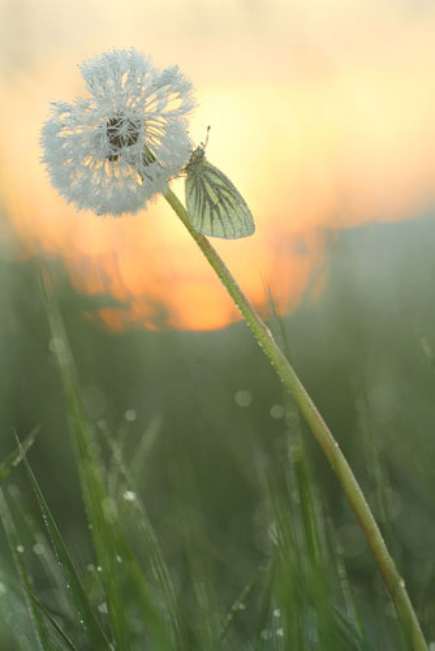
**Set the gripper width for the dandelion seed at 119,134: how wide is it (inches)? Use a full sentence.**
Measured across, the dandelion seed at 119,134 comes to 1.7 inches.

**In three-dimensional space, how far apart are the dandelion seed at 119,134 and the white butterfly at 215,201 (inches)? Use a full sentence.**
The Euclidean distance from the dandelion seed at 119,134 to the white butterfly at 215,201 measures 1.3 inches.

**What's the camera depth reading for the white butterfly at 215,201 (inches)? Use a full sentence.**
In camera coordinates, the white butterfly at 215,201 has a depth of 13.2 inches.

